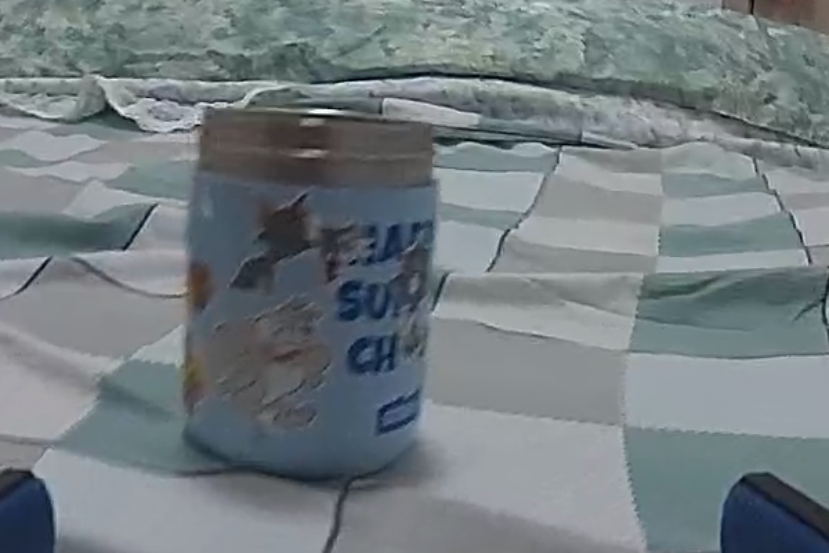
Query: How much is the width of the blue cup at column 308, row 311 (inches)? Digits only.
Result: 3.0
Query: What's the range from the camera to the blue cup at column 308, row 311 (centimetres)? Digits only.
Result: 30.1
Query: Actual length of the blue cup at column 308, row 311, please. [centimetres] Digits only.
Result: 11.2
